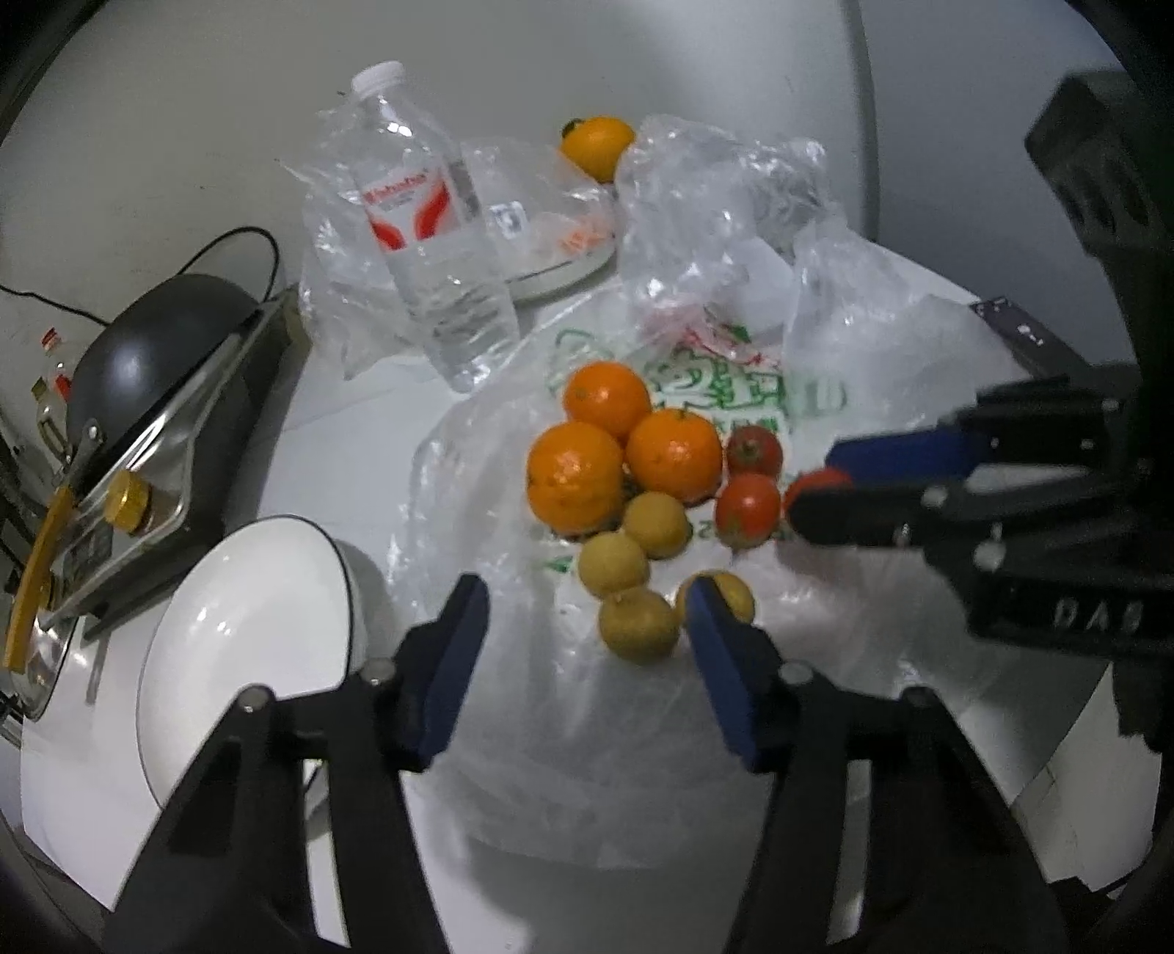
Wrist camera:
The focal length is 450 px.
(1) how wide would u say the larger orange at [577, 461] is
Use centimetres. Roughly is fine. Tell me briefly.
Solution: roughly 4cm
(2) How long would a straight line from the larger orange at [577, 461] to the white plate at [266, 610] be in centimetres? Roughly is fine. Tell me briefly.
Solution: 19cm or so.
